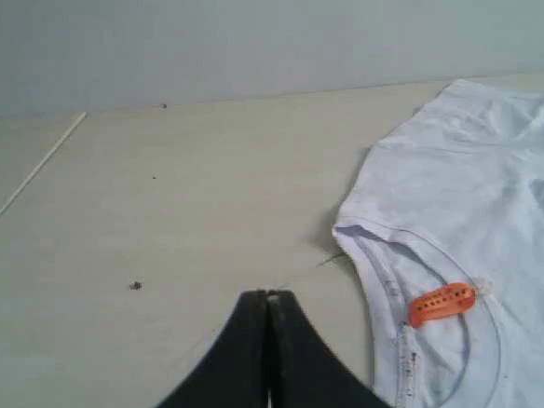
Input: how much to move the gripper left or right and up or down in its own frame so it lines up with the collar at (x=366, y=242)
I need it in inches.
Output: Right 3.5 inches, down 3.9 inches
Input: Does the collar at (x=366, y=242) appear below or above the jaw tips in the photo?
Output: Above
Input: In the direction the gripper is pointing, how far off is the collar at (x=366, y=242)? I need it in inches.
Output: 10.1 inches
